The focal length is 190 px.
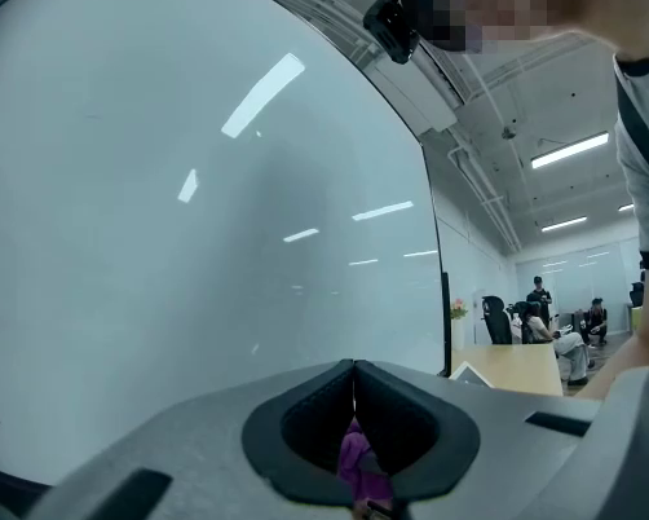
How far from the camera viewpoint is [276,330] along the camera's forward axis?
0.653 feet

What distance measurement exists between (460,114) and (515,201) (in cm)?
309.2

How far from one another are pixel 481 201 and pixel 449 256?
140.5 centimetres

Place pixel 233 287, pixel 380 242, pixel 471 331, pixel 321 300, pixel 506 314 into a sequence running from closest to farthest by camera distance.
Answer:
pixel 233 287
pixel 321 300
pixel 380 242
pixel 506 314
pixel 471 331

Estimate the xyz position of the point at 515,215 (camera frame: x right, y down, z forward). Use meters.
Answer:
(4.812, -1.210, 3.566)

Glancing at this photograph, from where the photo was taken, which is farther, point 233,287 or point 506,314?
point 506,314

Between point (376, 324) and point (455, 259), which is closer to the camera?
point (376, 324)

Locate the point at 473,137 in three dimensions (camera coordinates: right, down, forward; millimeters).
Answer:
(2316, -2007, 2295)

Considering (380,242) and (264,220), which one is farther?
(380,242)

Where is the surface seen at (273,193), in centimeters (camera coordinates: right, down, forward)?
(-6.1, -7.9, 22.6)

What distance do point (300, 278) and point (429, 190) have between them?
0.661m

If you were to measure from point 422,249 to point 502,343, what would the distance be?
1755 millimetres

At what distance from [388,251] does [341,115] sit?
0.299m

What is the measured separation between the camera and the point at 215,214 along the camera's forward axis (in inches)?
7.05

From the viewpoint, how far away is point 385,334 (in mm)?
321

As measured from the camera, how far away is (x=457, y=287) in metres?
2.044

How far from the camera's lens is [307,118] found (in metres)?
0.284

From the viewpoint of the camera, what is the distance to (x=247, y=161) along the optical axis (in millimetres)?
209

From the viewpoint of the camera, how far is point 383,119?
495mm

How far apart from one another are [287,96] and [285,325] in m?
0.337

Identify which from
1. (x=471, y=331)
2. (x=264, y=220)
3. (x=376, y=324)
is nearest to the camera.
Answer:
(x=264, y=220)

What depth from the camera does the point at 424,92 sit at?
130.4 cm

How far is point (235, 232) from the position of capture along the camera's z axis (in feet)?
0.625
